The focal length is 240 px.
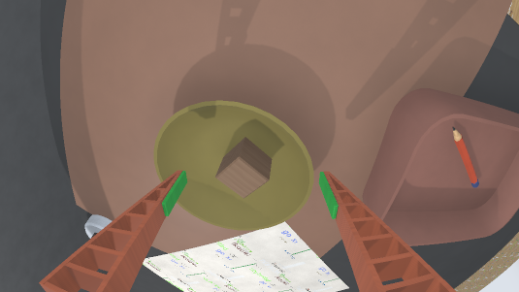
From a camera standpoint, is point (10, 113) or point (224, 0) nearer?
point (224, 0)

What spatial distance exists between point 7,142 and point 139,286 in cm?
44.5

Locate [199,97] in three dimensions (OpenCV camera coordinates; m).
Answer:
(-0.046, -0.037, 0.178)

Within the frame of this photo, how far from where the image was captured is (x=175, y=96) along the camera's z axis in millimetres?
179

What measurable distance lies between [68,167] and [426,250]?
19.92 inches

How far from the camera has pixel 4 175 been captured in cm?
31.5

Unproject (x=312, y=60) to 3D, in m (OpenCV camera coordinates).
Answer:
(0.036, -0.058, 0.153)

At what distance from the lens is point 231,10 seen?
14.1cm

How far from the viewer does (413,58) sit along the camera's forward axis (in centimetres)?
14.0

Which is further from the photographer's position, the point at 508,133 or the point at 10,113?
the point at 10,113

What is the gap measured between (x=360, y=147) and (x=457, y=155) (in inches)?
4.14

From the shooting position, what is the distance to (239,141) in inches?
7.48

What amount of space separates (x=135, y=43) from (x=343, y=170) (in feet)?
0.662

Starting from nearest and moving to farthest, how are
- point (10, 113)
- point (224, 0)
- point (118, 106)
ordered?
point (224, 0), point (118, 106), point (10, 113)

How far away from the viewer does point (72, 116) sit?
205 millimetres

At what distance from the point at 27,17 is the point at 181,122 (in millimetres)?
495

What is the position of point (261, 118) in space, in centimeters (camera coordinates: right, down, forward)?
(0.1, -1.9, 16.4)

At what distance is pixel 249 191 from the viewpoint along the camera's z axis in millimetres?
179

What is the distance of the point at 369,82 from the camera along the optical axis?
155 mm

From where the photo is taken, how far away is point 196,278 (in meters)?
0.354

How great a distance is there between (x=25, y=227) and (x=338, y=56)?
0.761m

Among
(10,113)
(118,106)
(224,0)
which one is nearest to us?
(224,0)
